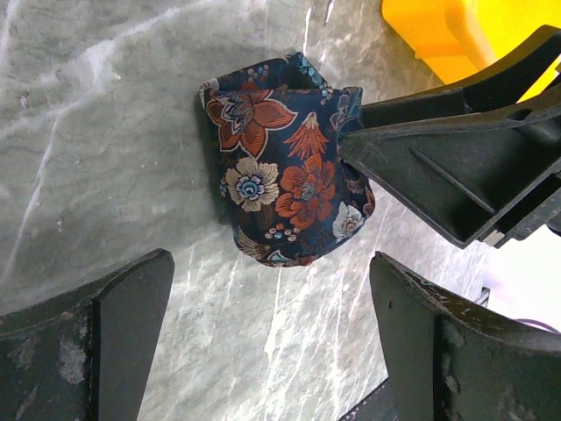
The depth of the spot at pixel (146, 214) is 16 centimeters.
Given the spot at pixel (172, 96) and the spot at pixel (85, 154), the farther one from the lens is the spot at pixel (172, 96).
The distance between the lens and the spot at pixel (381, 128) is 18 centimeters.
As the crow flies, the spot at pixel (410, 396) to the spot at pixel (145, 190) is 12 centimeters.
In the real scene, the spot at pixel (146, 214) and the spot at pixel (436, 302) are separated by 12 centimeters, point to point.
